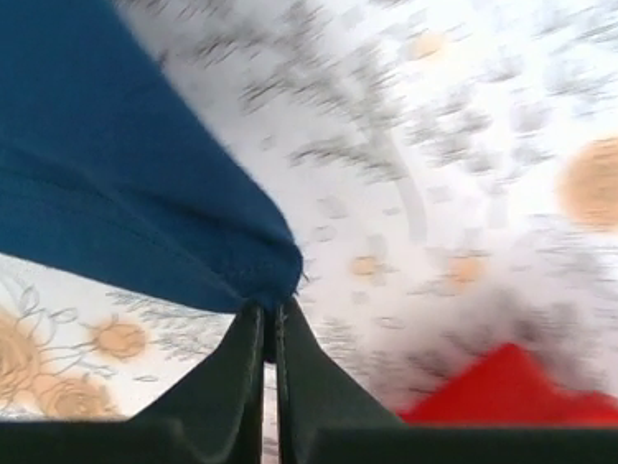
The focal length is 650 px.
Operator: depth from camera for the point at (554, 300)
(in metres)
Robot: 0.283 metres
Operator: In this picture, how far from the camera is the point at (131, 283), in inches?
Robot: 10.2 inches
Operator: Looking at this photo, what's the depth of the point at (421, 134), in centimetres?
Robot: 24.9 centimetres
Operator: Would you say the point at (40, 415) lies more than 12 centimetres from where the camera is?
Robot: yep
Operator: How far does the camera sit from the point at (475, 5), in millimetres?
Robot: 234 millimetres
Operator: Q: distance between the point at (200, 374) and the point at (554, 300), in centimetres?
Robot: 22.2 centimetres
